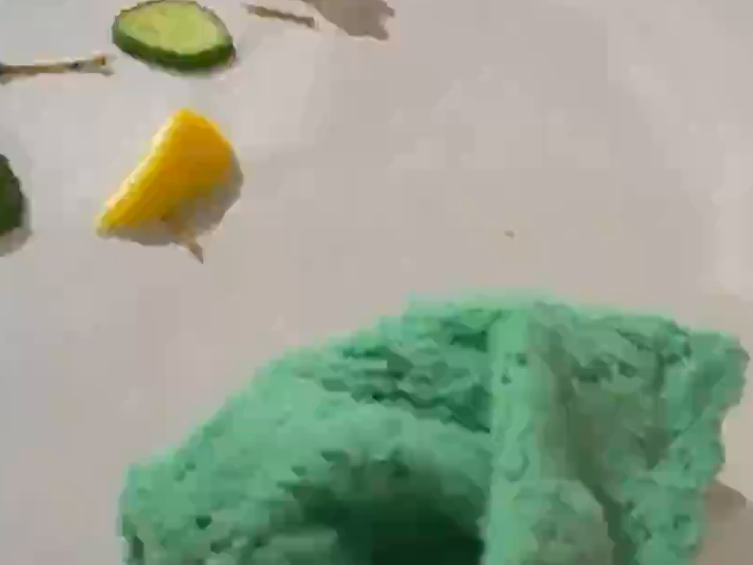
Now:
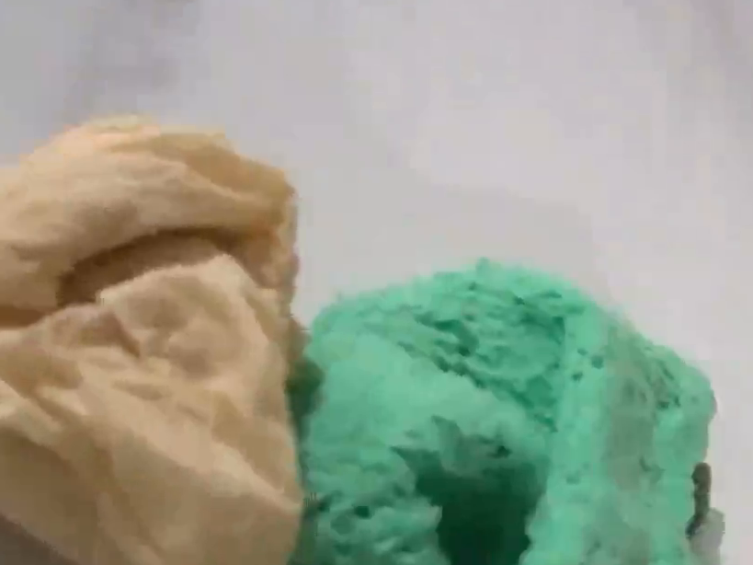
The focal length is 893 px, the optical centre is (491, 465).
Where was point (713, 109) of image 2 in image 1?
out of view
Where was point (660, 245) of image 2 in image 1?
out of view
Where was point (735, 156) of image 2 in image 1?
out of view
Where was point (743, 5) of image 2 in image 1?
out of view
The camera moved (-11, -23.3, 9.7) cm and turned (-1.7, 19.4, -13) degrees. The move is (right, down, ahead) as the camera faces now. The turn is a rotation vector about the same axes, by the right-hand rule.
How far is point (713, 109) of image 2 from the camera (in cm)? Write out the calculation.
Match in image 1: out of view, so can't triangulate
Estimated depth: about 30.7 cm
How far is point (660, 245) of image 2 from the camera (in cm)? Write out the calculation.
Match in image 1: out of view, so can't triangulate
Estimated depth: about 23.7 cm
